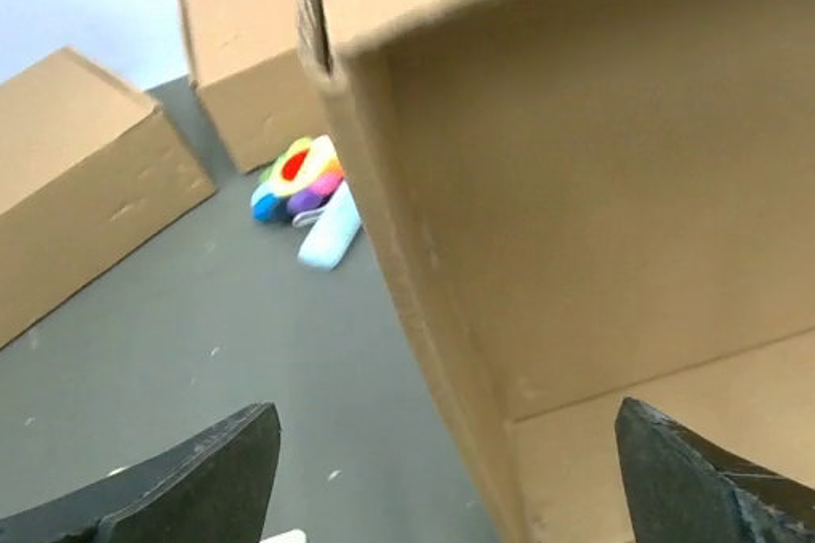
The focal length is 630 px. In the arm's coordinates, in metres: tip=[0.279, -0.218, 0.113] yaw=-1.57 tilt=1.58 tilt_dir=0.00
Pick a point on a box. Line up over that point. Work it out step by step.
Box: at (53, 175)
Spot straight below the gripper: (444, 418)
Gap right in the picture ≈ -0.233 m
Gap up in the picture ≈ 0.212 m
Picture right, in the arm's axes = (cos(yaw), sin(yaw)) = (cos(-1.57), sin(-1.57)) = (0.001, -1.000)
Picture up, in the arm's axes = (-sin(yaw), cos(yaw)) = (1.000, 0.001)
Move = gap right × picture right + gap up × picture up = -0.233 × (0.001, -1.000) + 0.212 × (1.000, 0.001) = (0.212, 0.233) m
Target = tip + move = (0.279, -0.218) + (0.212, 0.233) = (0.491, 0.015) m
Distance to move = √(0.212² + 0.233²) = 0.315 m
Lined up already (within 0.02 m)? 0.315 ≥ 0.02, so no
